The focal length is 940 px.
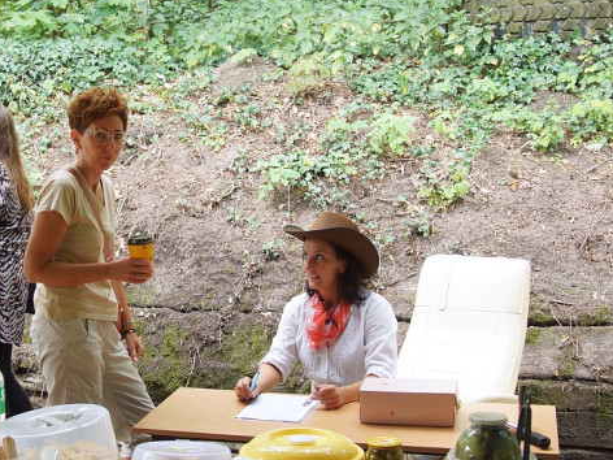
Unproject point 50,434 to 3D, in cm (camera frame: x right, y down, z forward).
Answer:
(-67, 53, 240)

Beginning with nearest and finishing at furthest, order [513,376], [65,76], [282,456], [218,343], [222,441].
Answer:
[282,456]
[222,441]
[513,376]
[218,343]
[65,76]

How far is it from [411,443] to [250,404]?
70cm

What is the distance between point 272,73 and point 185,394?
15.1 feet

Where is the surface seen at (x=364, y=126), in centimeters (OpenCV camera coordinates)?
(42, -76, 694)

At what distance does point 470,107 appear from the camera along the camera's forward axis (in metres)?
7.14

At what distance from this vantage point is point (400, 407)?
124 inches

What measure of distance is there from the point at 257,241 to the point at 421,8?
303 centimetres

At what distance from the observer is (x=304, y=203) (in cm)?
641

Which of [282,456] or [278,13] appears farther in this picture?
[278,13]

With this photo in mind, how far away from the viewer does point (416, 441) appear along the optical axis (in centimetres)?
300

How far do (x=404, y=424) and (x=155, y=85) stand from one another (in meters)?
5.35

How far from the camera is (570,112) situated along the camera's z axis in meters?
6.88

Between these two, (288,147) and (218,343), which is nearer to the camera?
(218,343)

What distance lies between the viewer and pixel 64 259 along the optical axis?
11.0 feet

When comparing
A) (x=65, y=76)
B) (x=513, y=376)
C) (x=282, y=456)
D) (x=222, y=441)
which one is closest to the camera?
(x=282, y=456)

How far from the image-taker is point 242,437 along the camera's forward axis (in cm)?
302

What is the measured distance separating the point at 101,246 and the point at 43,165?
4047mm

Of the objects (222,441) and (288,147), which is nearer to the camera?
(222,441)

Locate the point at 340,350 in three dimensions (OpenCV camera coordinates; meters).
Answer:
(0.13, 0.46, 3.65)

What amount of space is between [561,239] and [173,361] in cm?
247

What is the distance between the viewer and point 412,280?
575 centimetres

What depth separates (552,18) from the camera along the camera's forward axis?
300 inches
